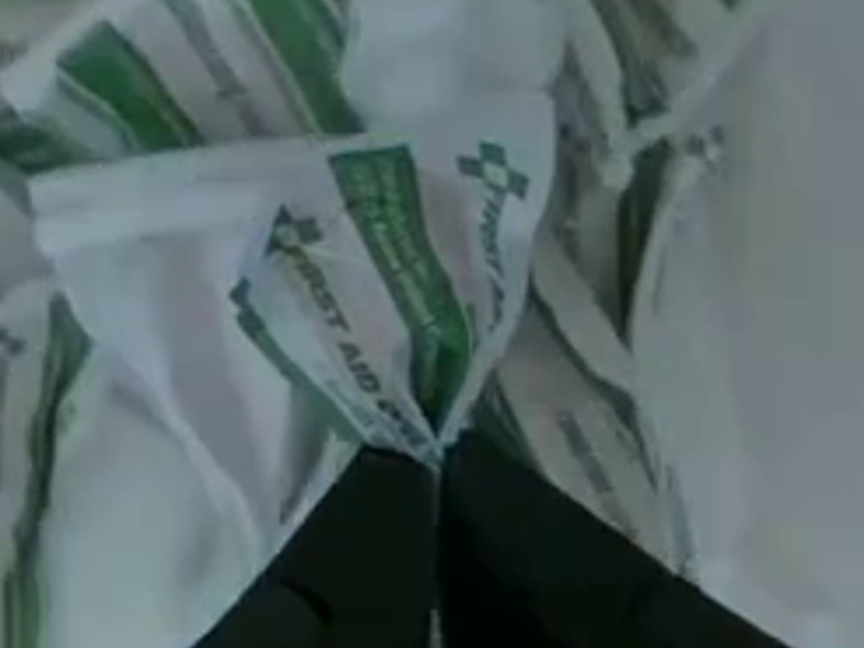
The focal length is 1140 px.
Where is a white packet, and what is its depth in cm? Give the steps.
Position in the image: (187, 64)
Edges: (32, 45), (338, 10)
Span in pixels = sqrt((338 - 32)**2 + (45 - 10)**2) = 308 px
Actual span ~ 3.1 cm
Depth = focal length * actual span / span in pixels = 1140 * 3.1 / 308 = 11.5 cm
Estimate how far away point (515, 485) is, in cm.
9.1
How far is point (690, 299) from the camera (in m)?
0.144
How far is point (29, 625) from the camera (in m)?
0.149
